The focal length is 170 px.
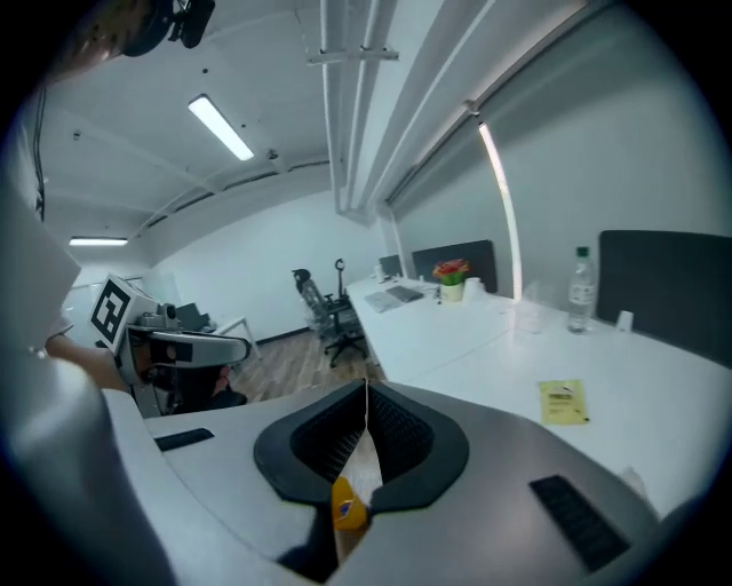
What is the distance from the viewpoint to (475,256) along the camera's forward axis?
27.99 inches

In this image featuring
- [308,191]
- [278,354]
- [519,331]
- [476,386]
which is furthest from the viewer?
[308,191]

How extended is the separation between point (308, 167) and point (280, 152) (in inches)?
23.26

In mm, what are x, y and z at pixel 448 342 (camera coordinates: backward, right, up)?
(-483, 246, -137)

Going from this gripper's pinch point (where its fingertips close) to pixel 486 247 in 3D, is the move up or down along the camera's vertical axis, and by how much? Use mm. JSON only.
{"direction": "up", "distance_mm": 262}

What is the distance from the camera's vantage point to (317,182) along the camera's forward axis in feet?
9.439

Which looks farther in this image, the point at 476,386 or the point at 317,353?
the point at 317,353

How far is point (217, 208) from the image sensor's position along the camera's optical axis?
257.5 cm

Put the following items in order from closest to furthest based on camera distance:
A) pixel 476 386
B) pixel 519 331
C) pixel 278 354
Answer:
pixel 476 386
pixel 519 331
pixel 278 354

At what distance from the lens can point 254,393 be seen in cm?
163.2

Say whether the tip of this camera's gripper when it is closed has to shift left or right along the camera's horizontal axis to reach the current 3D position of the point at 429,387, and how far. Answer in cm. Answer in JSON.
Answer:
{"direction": "right", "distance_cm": 14.5}

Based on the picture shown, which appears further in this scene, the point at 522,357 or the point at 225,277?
the point at 225,277

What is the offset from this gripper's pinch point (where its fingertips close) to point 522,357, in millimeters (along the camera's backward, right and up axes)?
(-206, 370, -89)

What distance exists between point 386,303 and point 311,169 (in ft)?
10.848

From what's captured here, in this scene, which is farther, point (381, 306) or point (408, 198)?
point (408, 198)

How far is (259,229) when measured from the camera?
9.186ft

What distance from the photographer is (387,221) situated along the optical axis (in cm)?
237.4

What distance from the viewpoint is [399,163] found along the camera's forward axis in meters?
1.328

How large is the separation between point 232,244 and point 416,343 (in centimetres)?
368.2

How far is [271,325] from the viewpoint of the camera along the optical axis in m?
3.116

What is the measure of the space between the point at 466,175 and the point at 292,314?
326.1 cm

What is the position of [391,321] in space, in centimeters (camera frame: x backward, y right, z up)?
(-78.2, 11.3, -11.0)

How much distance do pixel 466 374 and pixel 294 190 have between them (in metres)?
3.661

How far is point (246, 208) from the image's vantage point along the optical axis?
2695mm

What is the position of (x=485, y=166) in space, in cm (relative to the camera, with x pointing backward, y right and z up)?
(-73.1, 67.4, 74.3)

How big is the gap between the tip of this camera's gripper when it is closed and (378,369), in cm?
167.6

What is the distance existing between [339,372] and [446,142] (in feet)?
7.332
